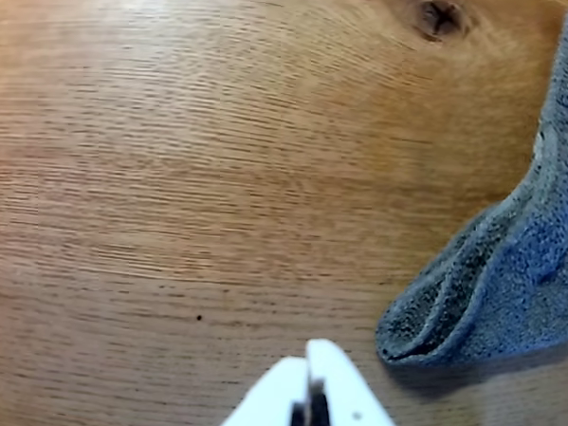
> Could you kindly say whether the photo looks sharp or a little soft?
A little soft and blurry
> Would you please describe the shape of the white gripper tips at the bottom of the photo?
Tapered, with rounded tips
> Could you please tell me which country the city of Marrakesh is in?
Marrakesh is in Morocco.
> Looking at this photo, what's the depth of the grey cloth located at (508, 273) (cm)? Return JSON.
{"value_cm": 13.1}
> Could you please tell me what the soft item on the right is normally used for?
It looks like a cloth or towel, which is normally used for wiping or drying things.
